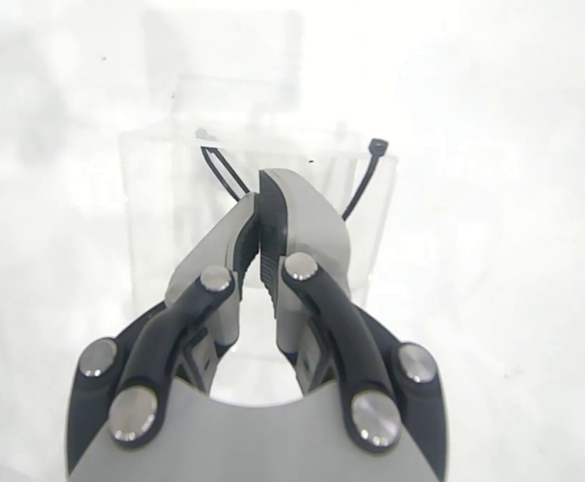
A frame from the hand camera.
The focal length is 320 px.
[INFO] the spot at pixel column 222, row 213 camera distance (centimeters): 15.6
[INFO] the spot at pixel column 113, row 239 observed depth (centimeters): 16.2
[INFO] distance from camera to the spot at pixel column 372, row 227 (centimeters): 16.0
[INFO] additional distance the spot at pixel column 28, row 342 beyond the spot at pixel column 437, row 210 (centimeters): 4.0
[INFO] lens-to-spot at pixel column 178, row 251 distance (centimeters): 16.6
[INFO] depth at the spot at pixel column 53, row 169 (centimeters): 14.2
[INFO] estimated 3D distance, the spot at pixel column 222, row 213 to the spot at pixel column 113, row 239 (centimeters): 6.3
